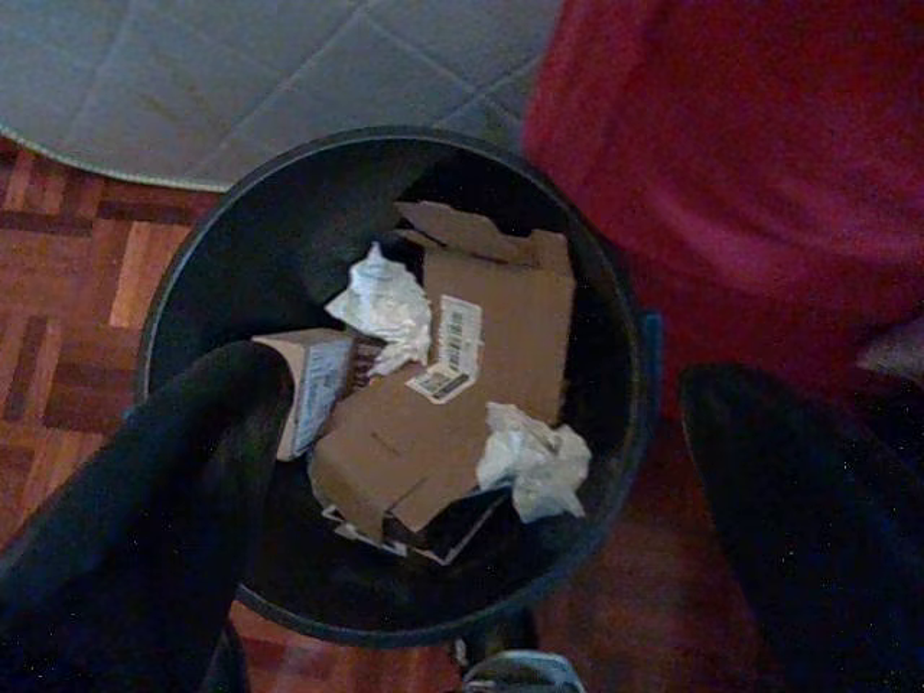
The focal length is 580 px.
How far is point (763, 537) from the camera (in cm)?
7.9
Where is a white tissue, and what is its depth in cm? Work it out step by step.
Location: (383, 303)
Opposite edges: (352, 267), (416, 360)
Apparent size = sqrt((416 - 352)^2 + (360 - 267)^2) = 113 px
True size ≈ 9.2 cm
Depth = focal length * true size / apparent size = 580 * 9.2 / 113 = 47.2 cm
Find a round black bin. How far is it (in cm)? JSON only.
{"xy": [315, 573], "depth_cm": 36.7}
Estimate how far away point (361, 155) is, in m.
0.358
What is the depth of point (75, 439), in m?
0.634
